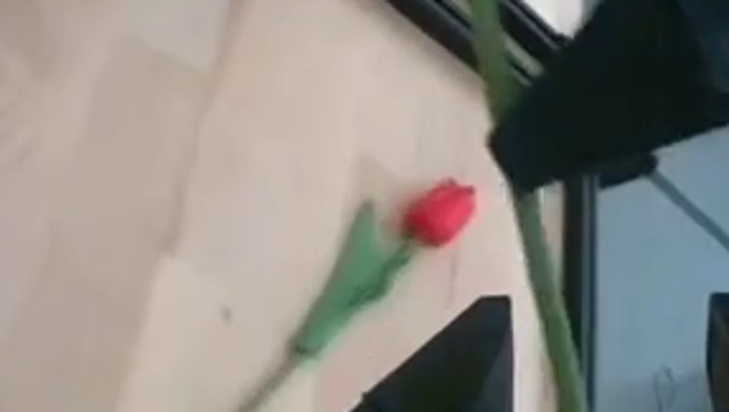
Question: how far apart point [727, 324] and point [425, 237]
(Unit: centimetres) Use a full sentence.
Answer: Taking depth into account, point [727, 324] and point [425, 237] are 38.7 centimetres apart.

Question: What depth would a depth sensor at the camera report for point [133, 197] in centimetres? Use a full sentence.
Answer: Along the camera's viewing axis, point [133, 197] is 36.9 centimetres out.

Question: Depth of point [425, 237] from the viewer in centimetres? Use a full sentence.
Answer: The z-distance from the camera to point [425, 237] is 47.7 centimetres.

Question: depth from camera for point [727, 324]
(Unit: centimetres) Use a full sentence.
Answer: The distance from the camera to point [727, 324] comes out to 9.0 centimetres.

Question: Please tell me the depth of point [699, 298] as seen from the camera. (Unit: centimetres) Use a full sentence.
Answer: The range from the camera to point [699, 298] is 284.8 centimetres.

Question: Estimate, in the real 3D scene, the distance from point [166, 306] to point [110, 286]. (Unit: centimetres) Use a full sentence.
Answer: Point [166, 306] and point [110, 286] are 2.5 centimetres apart.

